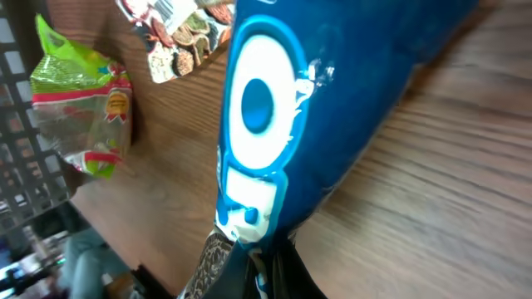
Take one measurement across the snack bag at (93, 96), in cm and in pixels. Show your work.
Real span ≈ 8.8 cm
Opposite edges: (34, 95), (131, 97)
Apparent span = sqrt((131 - 34)^2 + (97 - 95)^2) = 97 px
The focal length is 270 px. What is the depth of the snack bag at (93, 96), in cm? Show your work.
Distance from the camera = focal length * real span / apparent span = 270 * 8.8 / 97 = 24.5 cm
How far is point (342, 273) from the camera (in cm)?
17.0
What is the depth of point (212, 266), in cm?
9.1
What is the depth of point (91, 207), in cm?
54.7
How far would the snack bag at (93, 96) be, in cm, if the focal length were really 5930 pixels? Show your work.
Distance from the camera = focal length * real span / apparent span = 5930 * 8.8 / 97 = 538.0 cm
